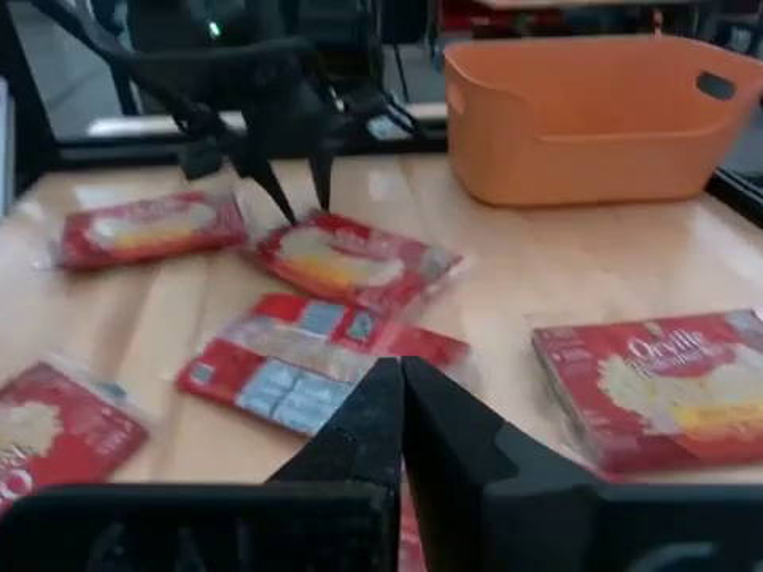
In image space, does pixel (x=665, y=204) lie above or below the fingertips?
Above
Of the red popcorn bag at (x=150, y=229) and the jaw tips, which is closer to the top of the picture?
The red popcorn bag at (x=150, y=229)
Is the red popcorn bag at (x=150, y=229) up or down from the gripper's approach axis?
Down
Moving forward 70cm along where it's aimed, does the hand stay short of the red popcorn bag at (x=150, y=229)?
No
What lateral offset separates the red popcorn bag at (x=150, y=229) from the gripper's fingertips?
18.2cm to the left
